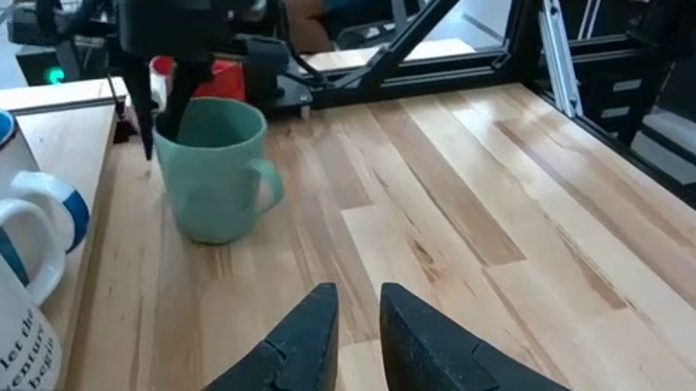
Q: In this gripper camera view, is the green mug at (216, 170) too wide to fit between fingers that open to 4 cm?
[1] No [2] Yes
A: [2] Yes
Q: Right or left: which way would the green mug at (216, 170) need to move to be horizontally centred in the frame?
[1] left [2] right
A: [2] right
